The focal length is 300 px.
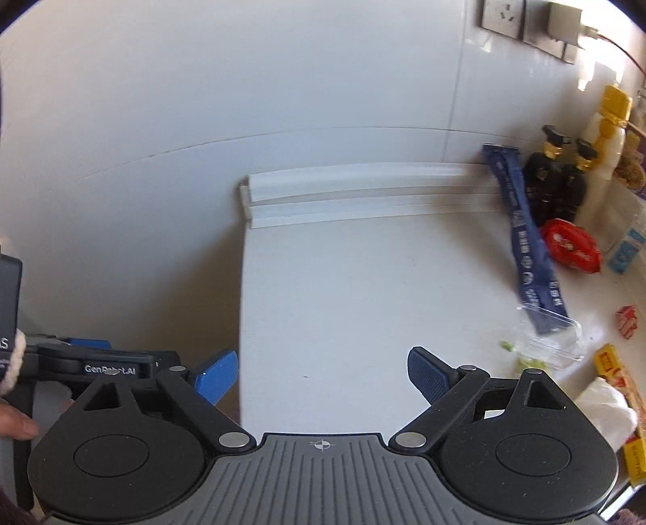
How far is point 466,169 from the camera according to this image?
0.362 m

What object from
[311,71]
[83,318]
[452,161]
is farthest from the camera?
[83,318]

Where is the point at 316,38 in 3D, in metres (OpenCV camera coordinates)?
(-0.007, -0.242, 0.232)

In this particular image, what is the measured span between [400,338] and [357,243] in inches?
5.10

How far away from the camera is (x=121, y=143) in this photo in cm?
27.6

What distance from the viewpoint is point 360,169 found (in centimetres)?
35.1

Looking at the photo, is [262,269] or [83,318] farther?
[83,318]

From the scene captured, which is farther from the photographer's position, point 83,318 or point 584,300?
point 83,318

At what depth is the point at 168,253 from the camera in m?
0.416

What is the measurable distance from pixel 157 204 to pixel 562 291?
53.9 cm

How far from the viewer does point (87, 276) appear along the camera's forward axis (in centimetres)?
42.2

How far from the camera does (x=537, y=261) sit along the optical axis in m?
0.276

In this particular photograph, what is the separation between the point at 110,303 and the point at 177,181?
326 mm

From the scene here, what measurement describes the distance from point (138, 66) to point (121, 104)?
0.051m

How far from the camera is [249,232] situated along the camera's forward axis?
0.368m

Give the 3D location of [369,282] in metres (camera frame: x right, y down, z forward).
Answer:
(0.047, 0.002, 0.311)

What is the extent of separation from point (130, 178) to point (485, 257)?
18.01 inches

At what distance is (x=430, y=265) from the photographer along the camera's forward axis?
1.069 feet

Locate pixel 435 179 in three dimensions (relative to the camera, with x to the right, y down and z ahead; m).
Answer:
(0.149, -0.134, 0.366)

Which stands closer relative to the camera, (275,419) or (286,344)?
(275,419)

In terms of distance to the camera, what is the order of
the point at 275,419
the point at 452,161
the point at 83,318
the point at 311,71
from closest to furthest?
the point at 275,419 → the point at 311,71 → the point at 452,161 → the point at 83,318

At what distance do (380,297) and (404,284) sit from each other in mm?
31

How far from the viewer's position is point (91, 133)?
252mm
